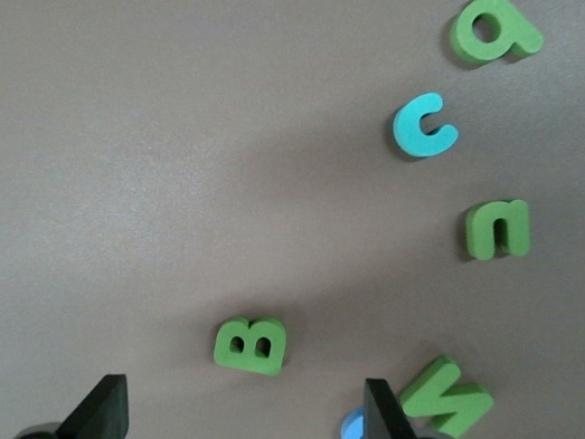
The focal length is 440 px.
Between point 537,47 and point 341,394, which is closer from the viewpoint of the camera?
point 537,47

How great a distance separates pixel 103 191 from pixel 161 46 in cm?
6.8

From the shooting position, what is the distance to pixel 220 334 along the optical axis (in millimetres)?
192

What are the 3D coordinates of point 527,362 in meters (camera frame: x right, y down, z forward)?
(0.107, 0.066, 0.199)

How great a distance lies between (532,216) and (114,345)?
0.20 metres

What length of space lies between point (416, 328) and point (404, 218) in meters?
0.05

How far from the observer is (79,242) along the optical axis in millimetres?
194

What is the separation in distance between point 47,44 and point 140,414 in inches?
6.90

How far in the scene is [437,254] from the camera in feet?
0.64

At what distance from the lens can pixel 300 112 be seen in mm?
188

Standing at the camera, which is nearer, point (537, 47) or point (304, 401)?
point (537, 47)

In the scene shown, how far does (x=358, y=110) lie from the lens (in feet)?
0.62

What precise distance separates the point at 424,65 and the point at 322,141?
0.05 metres

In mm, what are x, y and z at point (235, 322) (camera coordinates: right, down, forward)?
(-26, 46, 192)

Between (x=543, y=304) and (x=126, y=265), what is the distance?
0.19 m

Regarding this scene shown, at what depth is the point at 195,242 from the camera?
19.4 cm

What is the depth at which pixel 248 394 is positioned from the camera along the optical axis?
0.660 feet

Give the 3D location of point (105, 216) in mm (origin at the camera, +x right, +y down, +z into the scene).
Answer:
(-85, -1, 193)

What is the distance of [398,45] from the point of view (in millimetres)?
186

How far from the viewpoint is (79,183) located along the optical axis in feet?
0.63
